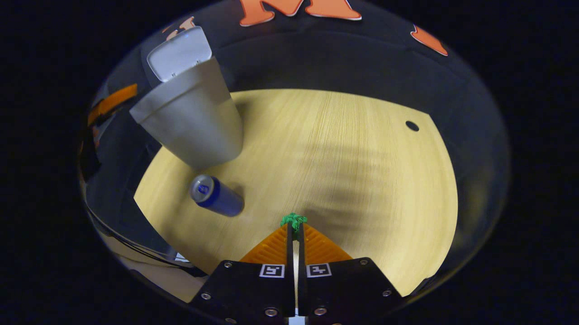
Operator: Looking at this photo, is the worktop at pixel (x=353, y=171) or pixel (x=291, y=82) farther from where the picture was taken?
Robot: Pixel (x=291, y=82)
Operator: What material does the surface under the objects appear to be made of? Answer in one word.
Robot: Wood
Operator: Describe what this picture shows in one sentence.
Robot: A fisheye view from a gripper with orange and black parts shows a light wooden table holding a blue can and a grey bin, with a small green item at the gripper's tip.
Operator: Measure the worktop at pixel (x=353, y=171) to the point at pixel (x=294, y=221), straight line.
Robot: 15 cm
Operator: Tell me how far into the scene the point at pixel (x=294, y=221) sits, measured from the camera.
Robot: 15 cm
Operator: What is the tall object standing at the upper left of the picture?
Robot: It is a grey bin with its lid open.
